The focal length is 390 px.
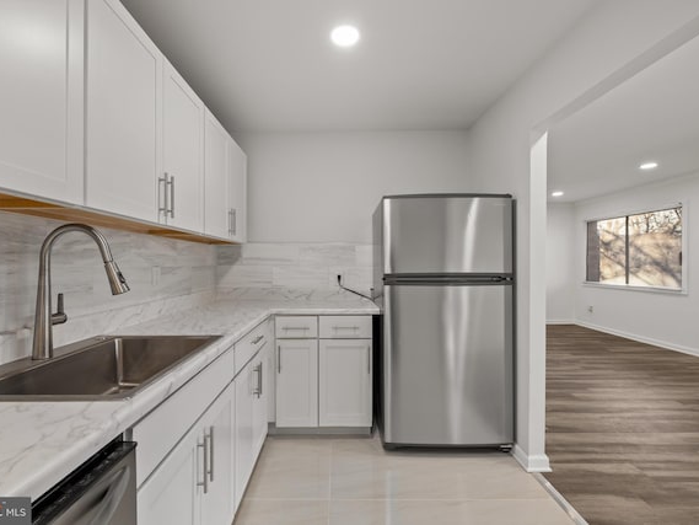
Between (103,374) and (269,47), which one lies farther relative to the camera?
(269,47)

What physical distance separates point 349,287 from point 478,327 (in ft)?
4.26

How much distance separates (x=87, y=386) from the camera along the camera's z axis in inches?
57.6

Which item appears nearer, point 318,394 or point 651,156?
point 318,394

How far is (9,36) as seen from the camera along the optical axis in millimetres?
903

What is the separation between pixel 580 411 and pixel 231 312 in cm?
297

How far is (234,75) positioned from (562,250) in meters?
7.51

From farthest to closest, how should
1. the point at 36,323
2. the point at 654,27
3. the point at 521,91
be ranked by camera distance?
the point at 521,91, the point at 654,27, the point at 36,323

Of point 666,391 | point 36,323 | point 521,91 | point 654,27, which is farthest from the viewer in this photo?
point 666,391

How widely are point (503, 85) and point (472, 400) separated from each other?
83.0 inches

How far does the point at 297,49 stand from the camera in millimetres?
2200

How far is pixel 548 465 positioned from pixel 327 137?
9.78ft

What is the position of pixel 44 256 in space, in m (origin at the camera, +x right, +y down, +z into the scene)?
(-1.02, -0.02, 1.29)

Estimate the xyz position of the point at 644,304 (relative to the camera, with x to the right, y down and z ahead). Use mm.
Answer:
(4617, 654, 6305)

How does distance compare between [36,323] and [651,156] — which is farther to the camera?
[651,156]

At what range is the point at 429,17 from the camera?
1938 millimetres

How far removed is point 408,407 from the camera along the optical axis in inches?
101

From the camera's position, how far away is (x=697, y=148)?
426cm

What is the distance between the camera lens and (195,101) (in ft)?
7.06

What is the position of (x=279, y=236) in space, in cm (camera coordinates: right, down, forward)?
(-64, -23, 356)

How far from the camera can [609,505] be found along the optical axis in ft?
6.78

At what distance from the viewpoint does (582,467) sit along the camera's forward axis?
2.43m

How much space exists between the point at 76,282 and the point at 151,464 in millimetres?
984
